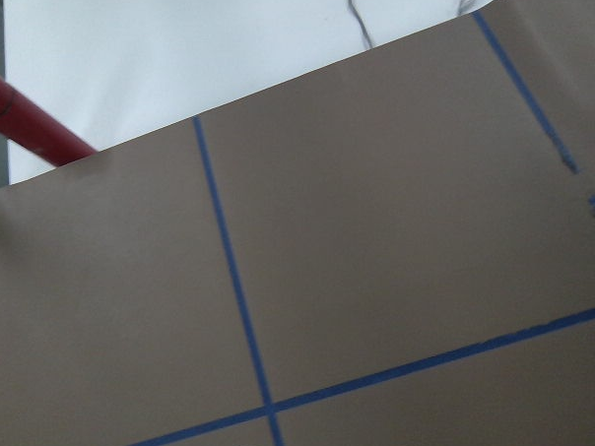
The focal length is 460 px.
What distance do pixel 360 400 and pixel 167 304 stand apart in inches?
9.71

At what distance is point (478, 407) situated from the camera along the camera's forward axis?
0.444 m

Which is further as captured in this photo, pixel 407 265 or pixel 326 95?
pixel 326 95

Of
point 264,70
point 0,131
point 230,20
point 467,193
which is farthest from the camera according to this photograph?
point 230,20

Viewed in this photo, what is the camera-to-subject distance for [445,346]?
1.536 ft

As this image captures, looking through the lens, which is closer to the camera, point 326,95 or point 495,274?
point 495,274

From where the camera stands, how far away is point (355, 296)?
504 millimetres

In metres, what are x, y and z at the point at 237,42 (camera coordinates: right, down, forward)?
(-0.102, -0.308, 0.784)

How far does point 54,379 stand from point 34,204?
244mm

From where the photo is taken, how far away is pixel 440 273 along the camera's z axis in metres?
0.493

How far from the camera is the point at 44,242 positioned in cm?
61.1

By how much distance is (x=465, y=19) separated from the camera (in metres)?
0.595

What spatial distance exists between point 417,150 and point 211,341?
328mm

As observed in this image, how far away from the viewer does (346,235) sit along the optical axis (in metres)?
0.529

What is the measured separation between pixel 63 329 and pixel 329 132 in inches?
16.18

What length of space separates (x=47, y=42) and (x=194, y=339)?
0.695 metres

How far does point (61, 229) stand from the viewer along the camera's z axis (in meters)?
0.612

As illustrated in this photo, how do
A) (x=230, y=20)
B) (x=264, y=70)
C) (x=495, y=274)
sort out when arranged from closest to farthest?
(x=495, y=274) < (x=264, y=70) < (x=230, y=20)

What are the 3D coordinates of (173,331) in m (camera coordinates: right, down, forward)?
(-0.144, 0.126, 0.533)

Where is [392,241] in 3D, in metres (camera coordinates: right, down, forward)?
(0.107, 0.021, 0.516)

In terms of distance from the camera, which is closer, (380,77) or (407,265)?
(407,265)

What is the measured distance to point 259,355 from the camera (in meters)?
0.504

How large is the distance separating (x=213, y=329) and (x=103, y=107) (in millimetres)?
479
